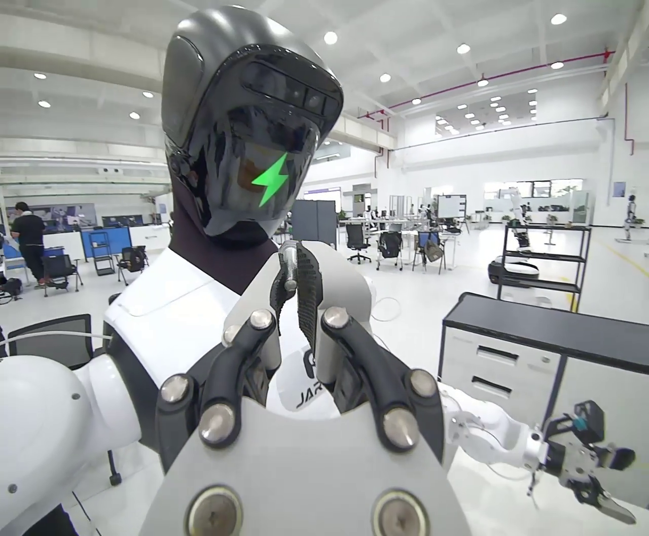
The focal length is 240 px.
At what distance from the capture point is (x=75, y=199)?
502.9 centimetres

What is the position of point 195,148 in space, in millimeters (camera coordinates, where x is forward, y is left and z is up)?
(222, 107, 99)

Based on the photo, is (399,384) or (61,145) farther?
(61,145)

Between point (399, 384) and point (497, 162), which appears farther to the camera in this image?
point (497, 162)

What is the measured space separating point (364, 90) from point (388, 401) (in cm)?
656.2

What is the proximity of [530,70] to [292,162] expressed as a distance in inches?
293.26

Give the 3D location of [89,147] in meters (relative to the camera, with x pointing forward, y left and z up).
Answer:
(4.795, 4.514, 2.223)

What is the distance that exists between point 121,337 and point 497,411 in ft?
2.104

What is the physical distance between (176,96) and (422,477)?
0.949 feet

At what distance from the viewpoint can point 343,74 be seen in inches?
185.14

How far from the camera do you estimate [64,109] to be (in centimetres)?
413.1

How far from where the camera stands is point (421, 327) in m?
2.600

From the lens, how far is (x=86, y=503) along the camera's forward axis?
1.064 metres

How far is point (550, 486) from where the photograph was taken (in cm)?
49.7

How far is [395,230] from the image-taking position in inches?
206.30

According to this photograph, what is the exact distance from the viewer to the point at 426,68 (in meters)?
4.687

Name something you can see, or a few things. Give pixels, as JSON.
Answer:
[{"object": "small metal bolt", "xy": [288, 264]}]

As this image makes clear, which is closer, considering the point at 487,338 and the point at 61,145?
the point at 487,338
